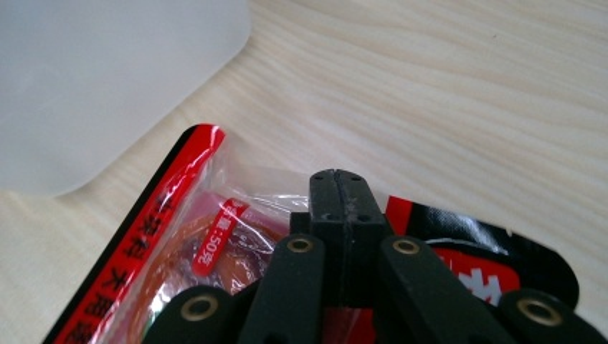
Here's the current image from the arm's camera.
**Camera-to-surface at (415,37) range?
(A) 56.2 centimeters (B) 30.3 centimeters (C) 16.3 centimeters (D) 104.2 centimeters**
(C) 16.3 centimeters

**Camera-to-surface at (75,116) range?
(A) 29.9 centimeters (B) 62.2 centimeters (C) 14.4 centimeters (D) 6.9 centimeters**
(C) 14.4 centimeters

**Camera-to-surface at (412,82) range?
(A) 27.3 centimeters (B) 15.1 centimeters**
(B) 15.1 centimeters

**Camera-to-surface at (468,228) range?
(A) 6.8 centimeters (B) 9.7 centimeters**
(B) 9.7 centimeters

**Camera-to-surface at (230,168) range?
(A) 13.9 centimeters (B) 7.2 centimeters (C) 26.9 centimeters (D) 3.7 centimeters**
(A) 13.9 centimeters

